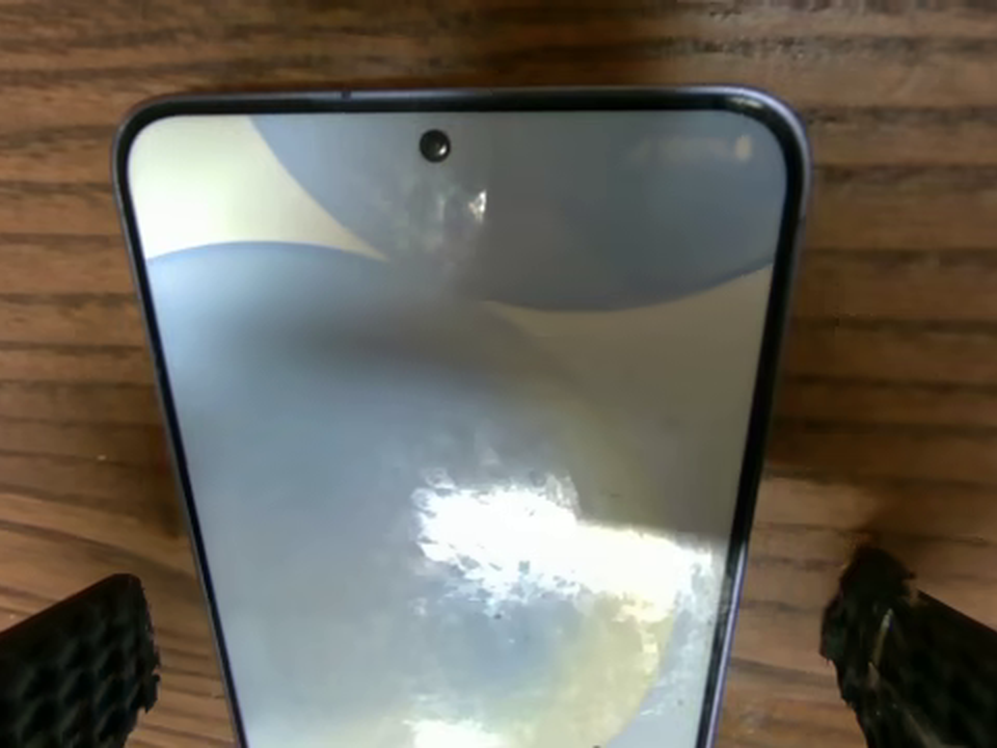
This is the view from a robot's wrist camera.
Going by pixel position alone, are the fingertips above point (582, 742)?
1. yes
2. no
1.
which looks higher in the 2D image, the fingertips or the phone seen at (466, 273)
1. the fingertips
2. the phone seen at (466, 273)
2.
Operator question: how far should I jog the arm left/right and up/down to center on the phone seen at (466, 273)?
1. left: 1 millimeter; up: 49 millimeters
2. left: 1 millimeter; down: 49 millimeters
1.
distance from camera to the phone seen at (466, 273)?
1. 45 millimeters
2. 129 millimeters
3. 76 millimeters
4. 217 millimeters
3.
